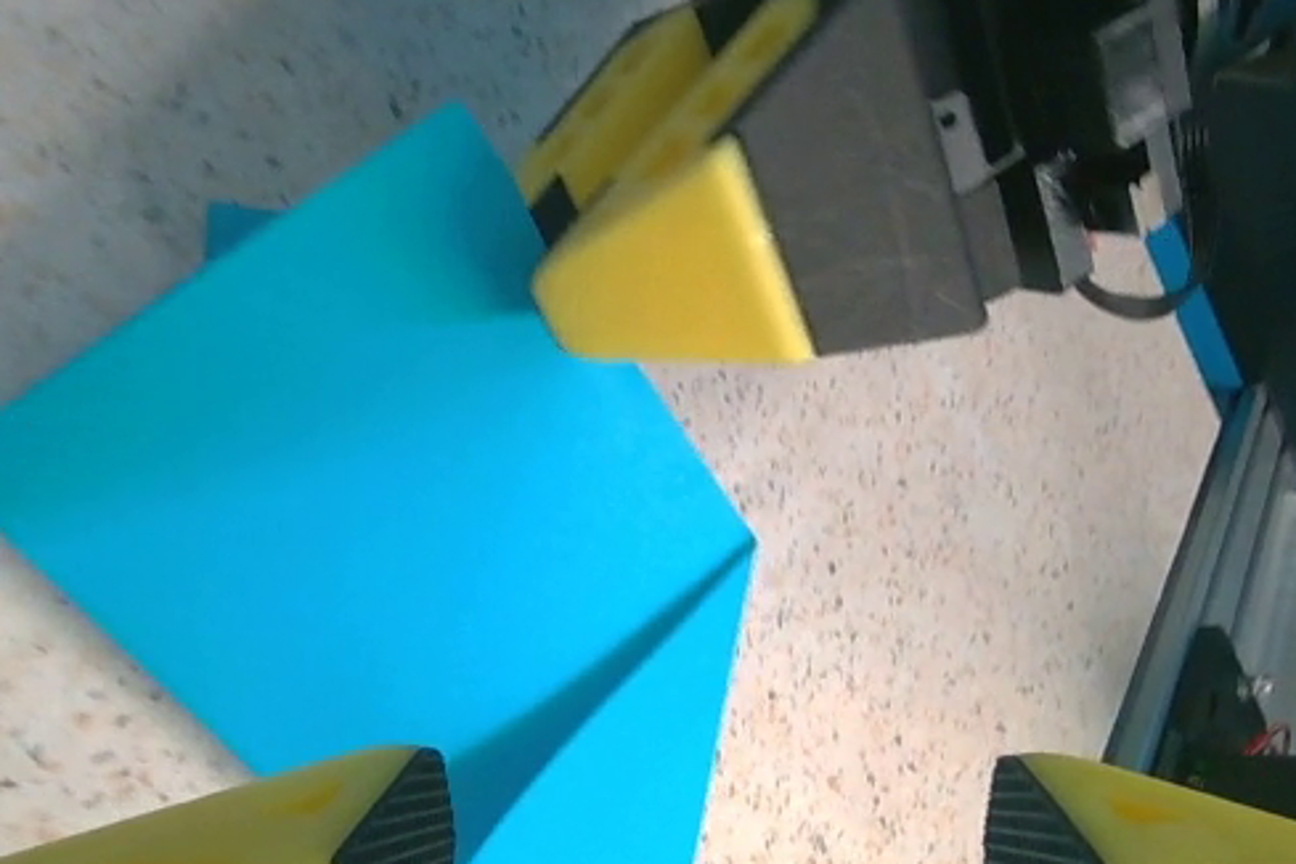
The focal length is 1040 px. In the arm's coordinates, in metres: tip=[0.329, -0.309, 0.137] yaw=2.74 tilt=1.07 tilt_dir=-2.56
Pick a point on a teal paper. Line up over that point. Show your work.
Teal paper: at (329, 486)
Where the gripper would land: (205, 787)
Offset right in the image ≈ -0.004 m
Offset up in the image ≈ 0.045 m
Image right, in the arm's axes = (cos(yaw), sin(yaw)) = (cos(2.74), sin(2.74)) = (-0.920, 0.391)
Image up, in the arm's axes = (-sin(yaw), cos(yaw)) = (-0.391, -0.920)
Move = offset right * image right + offset up * image up = -0.004 * (-0.920, 0.391) + 0.045 * (-0.391, -0.920) = (-0.014, -0.043) m
Goal = tip + move = (0.329, -0.309) + (-0.014, -0.043) = (0.315, -0.352) m
Length of the move = sqrt((-0.014)^2 + (-0.043)^2) = 0.045 m
Lined up already (within 0.02 m)? 0.045 >= 0.02, so no
